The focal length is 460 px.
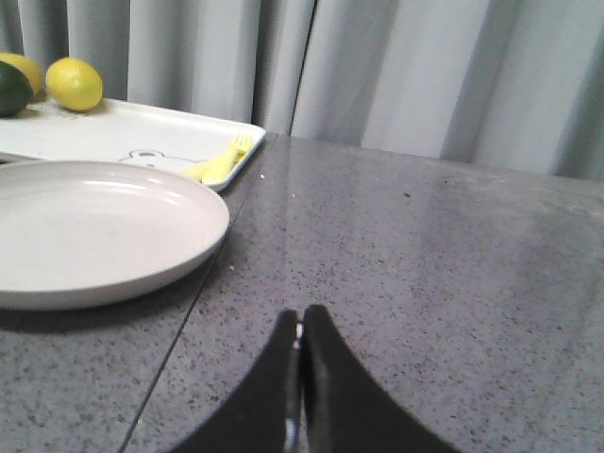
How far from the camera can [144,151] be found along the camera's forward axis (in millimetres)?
521

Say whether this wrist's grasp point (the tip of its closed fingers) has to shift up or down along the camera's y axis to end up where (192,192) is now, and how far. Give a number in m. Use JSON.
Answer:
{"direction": "up", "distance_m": 0.050}

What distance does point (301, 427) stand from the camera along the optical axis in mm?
82

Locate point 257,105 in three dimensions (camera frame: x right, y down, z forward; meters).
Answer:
(-0.064, -0.168, 0.709)

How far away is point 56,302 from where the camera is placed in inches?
9.11

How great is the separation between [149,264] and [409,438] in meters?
0.267

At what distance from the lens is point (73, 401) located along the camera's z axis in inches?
8.00

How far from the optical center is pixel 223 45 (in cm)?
66.0

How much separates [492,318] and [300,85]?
0.468 m

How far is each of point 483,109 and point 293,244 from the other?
0.466 m

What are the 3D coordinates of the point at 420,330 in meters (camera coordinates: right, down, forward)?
(0.074, 0.071, 0.286)

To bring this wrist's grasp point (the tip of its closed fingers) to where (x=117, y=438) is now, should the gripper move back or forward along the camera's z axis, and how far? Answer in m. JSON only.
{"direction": "forward", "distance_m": 0.073}

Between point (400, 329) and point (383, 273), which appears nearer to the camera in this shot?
point (400, 329)

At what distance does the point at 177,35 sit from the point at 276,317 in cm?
54.5

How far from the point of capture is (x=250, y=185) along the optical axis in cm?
48.2

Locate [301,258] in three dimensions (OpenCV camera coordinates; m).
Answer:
(0.002, 0.032, 0.351)

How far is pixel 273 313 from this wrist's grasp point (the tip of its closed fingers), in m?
0.167

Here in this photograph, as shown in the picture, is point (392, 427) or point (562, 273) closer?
point (392, 427)

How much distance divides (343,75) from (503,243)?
35.9 cm

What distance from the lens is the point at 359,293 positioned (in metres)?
0.316

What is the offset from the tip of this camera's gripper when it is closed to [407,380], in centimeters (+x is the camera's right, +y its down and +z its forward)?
(5.3, 5.4, 12.7)

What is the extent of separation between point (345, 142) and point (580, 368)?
504 mm

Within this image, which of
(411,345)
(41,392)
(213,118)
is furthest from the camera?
(213,118)

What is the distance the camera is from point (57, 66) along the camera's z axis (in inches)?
23.56

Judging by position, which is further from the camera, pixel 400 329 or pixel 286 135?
pixel 286 135

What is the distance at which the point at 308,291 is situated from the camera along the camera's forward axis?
1.013 feet

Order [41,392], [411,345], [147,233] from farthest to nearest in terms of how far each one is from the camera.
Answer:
[147,233]
[411,345]
[41,392]
